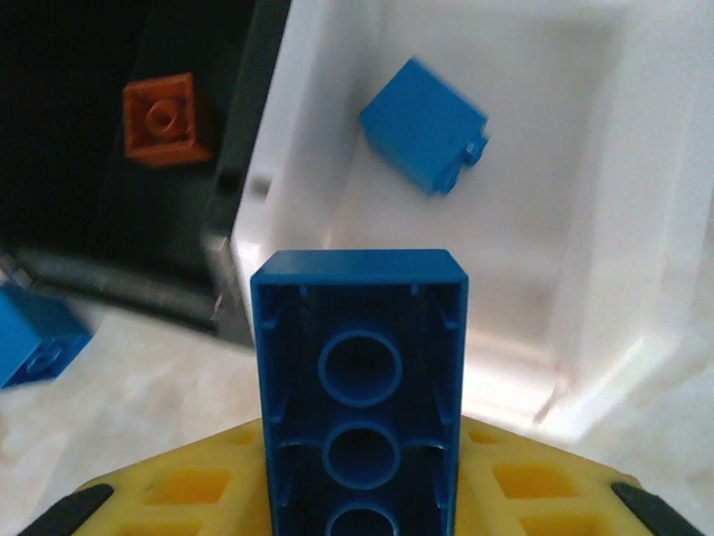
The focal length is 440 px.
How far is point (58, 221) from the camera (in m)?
0.197
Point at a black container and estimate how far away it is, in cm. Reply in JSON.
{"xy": [89, 223], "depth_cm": 21.4}
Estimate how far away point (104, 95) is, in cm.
20.6
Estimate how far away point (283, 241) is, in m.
0.140
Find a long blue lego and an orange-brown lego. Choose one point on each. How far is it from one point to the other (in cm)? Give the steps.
Long blue lego: pixel (357, 369), depth: about 8.2 cm
Orange-brown lego: pixel (167, 117), depth: about 19.7 cm
Offset in the image plane: about 12.3 cm
Depth offset = 19.7 - 8.2 = 11.5 cm
Straight-line distance = sqrt(offset in the image plane^2 + depth offset^2) = sqrt(12.3^2 + 11.5^2) = 16.8 cm
